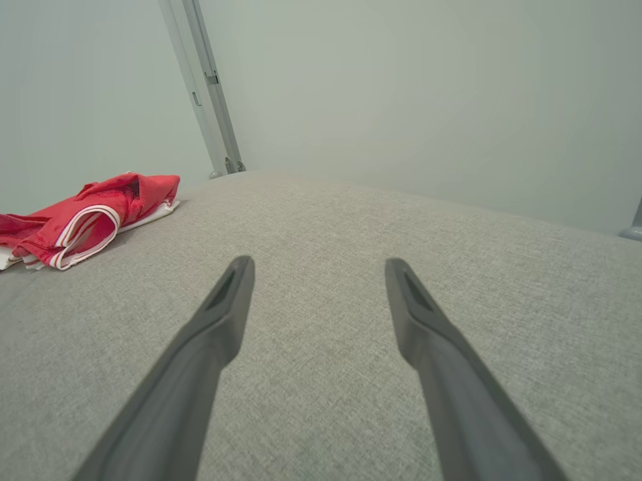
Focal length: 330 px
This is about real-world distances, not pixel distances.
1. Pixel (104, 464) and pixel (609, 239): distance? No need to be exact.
12in.
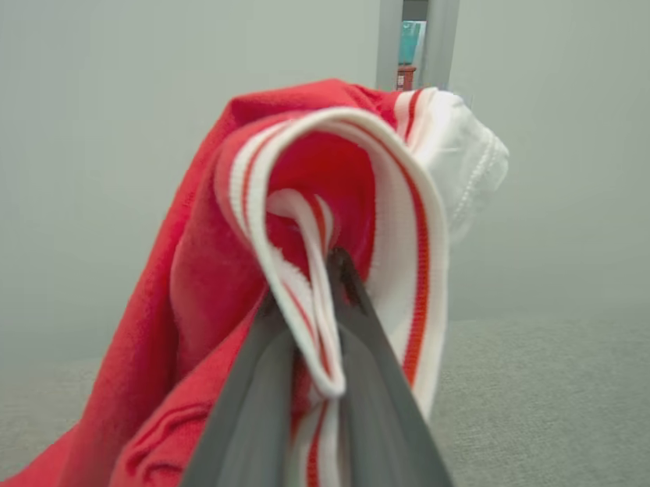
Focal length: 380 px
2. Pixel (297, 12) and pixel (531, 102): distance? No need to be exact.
14in.
